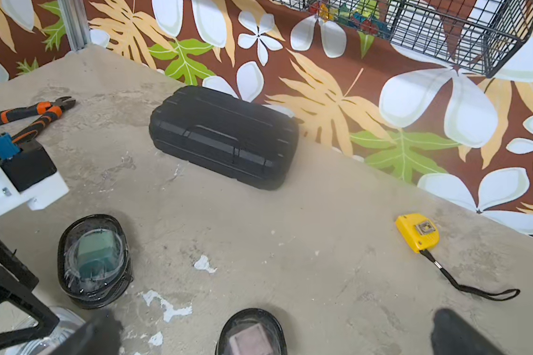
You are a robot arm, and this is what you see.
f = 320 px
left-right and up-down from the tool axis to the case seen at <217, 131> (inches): 3.8 to the left, 4.9 down
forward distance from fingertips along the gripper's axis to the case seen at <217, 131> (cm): 41.6
